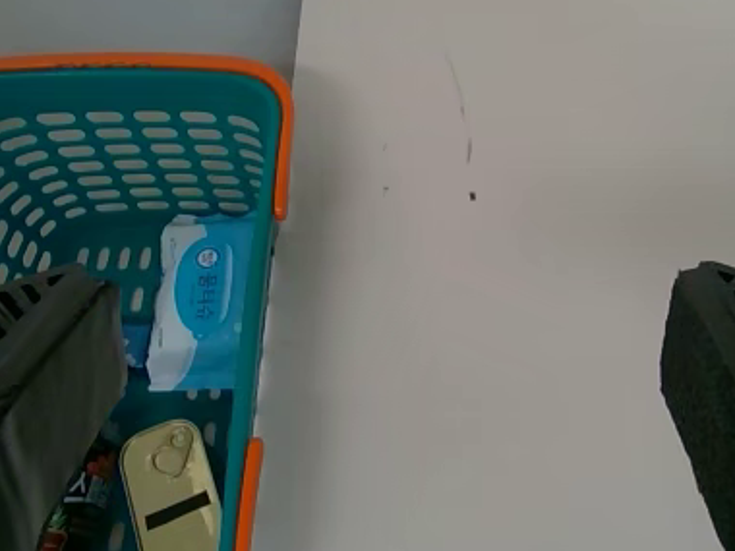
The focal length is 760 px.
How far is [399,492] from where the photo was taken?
0.430 meters

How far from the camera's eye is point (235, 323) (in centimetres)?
56.9

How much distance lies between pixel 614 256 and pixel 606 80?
0.140m

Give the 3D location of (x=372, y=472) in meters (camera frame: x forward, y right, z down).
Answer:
(0.435, 0.004, 0.110)

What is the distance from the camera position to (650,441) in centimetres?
42.6

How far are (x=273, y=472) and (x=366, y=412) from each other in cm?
6.1

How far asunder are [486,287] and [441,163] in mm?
95

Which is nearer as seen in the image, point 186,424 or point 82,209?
point 186,424

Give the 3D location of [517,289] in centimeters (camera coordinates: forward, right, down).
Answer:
(47.0, 9.4, 0.8)

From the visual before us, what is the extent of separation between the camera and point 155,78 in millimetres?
511

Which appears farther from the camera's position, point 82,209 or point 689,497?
point 82,209

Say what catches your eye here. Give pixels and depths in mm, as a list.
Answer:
- light blue packet (204,304): 579 mm
- dark bottle (60,550): 515 mm
- basket (254,308): 417 mm
- gold tin (171,501): 528 mm

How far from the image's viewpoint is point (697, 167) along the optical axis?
0.491 meters

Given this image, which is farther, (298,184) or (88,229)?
(88,229)

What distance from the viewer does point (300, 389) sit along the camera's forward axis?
0.458 m

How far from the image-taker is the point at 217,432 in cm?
57.5

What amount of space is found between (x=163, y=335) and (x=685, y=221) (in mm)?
379

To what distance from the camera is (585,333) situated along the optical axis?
0.455 metres
